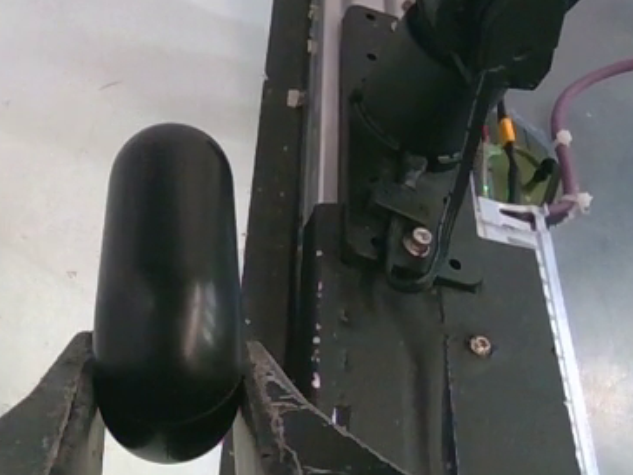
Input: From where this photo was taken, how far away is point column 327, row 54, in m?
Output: 0.446 metres
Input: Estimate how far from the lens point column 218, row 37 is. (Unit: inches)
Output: 16.8 inches
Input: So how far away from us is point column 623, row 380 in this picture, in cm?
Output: 37.5 centimetres
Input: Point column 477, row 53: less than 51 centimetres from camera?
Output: Yes
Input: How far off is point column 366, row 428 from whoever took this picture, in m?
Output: 0.304 metres
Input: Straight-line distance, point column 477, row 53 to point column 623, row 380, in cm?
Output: 16.9 centimetres
